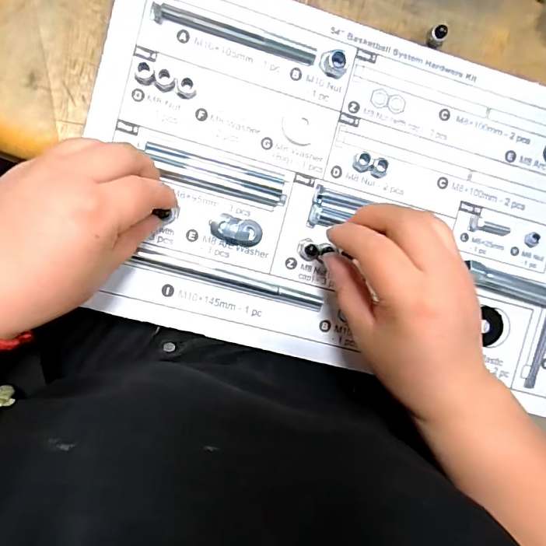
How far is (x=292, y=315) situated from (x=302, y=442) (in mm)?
128

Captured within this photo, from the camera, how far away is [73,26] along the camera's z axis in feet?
0.971

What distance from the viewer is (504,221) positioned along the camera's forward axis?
1.118 feet

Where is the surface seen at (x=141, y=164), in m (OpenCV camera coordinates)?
(-0.077, -0.064, 0.262)

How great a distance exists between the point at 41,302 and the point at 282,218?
0.166 m

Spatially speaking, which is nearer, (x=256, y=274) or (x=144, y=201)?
(x=144, y=201)

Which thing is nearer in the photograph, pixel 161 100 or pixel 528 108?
pixel 161 100

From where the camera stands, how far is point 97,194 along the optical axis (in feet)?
0.737

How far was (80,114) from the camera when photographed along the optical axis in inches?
11.82

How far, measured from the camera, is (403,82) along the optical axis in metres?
0.325

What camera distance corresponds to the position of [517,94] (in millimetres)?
337

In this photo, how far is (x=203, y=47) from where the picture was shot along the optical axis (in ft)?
0.994

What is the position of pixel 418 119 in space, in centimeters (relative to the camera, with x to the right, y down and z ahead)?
(10.7, -11.3, 32.9)

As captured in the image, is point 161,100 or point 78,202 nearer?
point 78,202

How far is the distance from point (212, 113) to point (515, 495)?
301mm

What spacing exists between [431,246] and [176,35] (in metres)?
0.216

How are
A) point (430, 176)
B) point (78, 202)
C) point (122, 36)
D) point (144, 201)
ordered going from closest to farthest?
1. point (78, 202)
2. point (144, 201)
3. point (122, 36)
4. point (430, 176)

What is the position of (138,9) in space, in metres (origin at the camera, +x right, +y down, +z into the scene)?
(-0.088, -0.172, 0.293)

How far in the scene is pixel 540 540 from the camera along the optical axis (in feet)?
0.815

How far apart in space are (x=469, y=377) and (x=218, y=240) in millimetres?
182

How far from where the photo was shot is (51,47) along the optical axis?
0.295 m

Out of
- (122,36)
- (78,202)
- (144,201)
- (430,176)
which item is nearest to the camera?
(78,202)

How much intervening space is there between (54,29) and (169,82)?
0.083m
